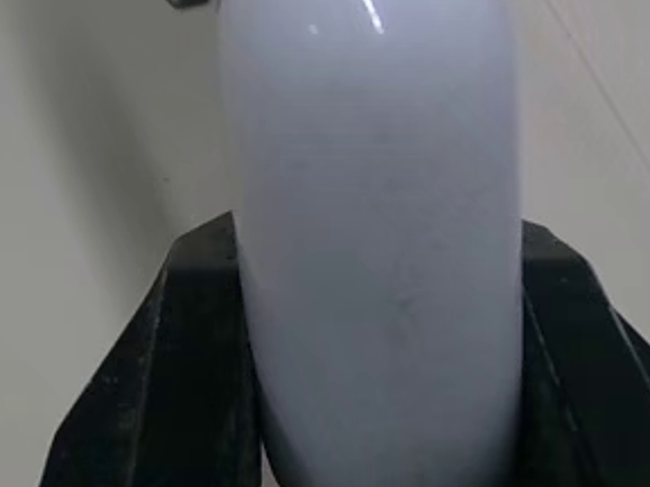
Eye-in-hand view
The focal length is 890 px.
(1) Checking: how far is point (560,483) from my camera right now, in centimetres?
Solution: 6 cm
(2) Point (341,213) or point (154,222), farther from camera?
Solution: point (154,222)
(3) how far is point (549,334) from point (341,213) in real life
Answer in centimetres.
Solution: 2 cm
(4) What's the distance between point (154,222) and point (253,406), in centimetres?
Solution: 13 cm
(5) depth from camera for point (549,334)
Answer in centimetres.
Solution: 7 cm
